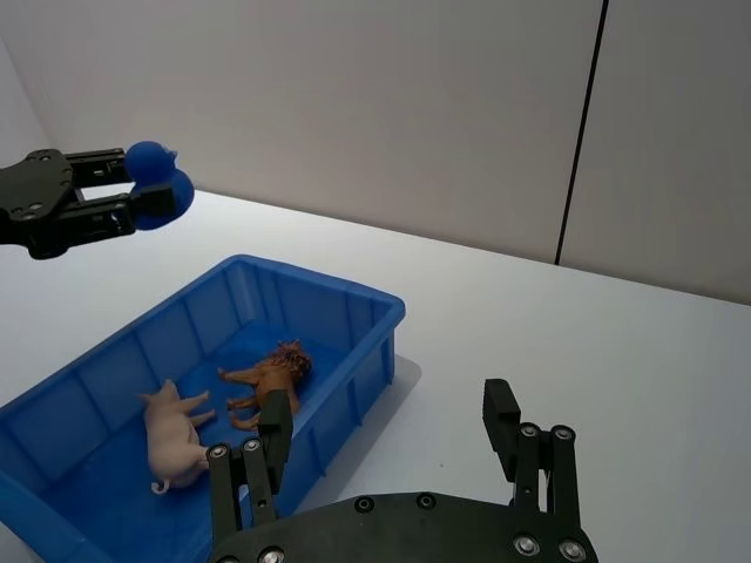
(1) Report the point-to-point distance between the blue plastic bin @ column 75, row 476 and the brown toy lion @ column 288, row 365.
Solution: About 16.4 cm
